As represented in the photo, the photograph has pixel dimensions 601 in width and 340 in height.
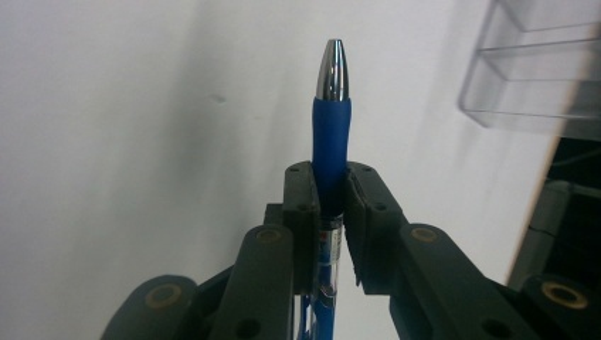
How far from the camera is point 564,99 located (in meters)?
0.18

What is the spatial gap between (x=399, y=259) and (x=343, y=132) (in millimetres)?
40

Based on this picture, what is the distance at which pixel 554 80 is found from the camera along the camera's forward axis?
180 millimetres

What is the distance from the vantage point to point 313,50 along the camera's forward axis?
0.478ft

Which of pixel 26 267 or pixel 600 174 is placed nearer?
pixel 26 267

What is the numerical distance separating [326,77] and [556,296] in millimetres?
70

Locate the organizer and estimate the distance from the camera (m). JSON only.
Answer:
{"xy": [539, 78], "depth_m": 0.186}

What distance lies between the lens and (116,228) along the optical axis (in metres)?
0.11

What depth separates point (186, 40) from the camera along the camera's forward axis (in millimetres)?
114

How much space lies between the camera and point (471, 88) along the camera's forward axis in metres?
0.22

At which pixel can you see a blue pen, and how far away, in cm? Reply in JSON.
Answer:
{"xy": [329, 135], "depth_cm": 9.2}

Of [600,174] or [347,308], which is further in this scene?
[600,174]

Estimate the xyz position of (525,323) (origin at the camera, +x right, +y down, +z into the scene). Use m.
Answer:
(0.035, 0.024, 0.047)

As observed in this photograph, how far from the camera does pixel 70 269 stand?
108mm

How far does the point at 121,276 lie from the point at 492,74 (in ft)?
0.80

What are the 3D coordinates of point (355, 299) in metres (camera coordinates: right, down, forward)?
(0.036, 0.086, 0.203)

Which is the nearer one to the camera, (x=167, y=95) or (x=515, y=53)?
(x=167, y=95)

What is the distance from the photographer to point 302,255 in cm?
7.8

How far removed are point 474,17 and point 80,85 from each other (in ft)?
0.78
